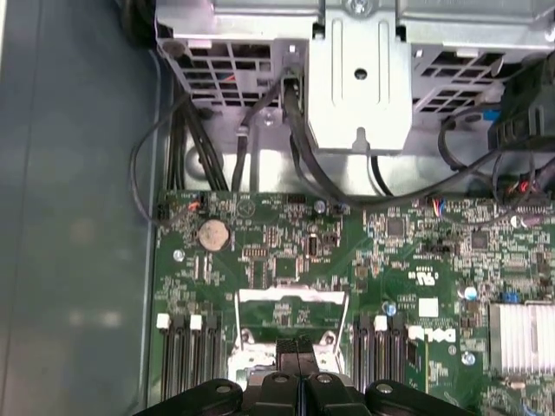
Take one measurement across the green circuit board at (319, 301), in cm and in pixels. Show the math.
Real size ≈ 22.6 cm
Endpoints: (153, 297), (489, 307)
Size in pixels = √((489 − 153)² + (307 − 297)²) = 336 px
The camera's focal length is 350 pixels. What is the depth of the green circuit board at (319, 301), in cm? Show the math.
Distance from the camera = focal length × real size / size in pixels = 350 × 22.6 / 336 = 23.5 cm
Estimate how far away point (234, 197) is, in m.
0.236
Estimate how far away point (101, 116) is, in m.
0.164
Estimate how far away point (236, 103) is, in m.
0.242
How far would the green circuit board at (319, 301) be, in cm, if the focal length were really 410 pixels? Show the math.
Distance from the camera = focal length × real size / size in pixels = 410 × 22.6 / 336 = 27.6 cm
